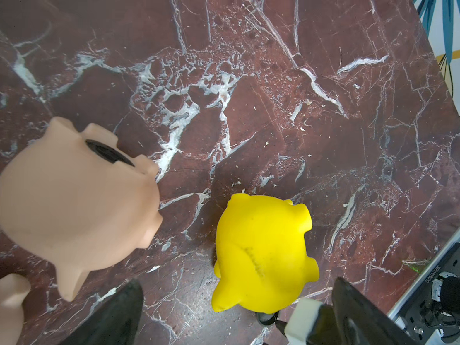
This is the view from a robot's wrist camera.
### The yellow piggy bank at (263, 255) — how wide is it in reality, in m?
0.097 m

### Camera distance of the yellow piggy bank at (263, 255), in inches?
7.1 in

